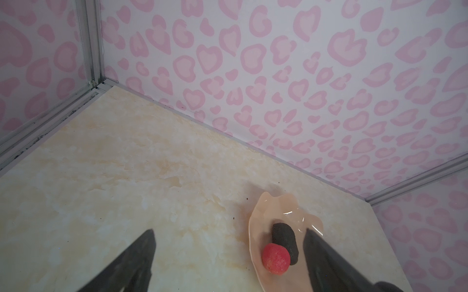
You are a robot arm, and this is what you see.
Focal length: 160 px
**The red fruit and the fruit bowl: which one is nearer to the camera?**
red fruit

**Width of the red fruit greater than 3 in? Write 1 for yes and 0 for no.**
0

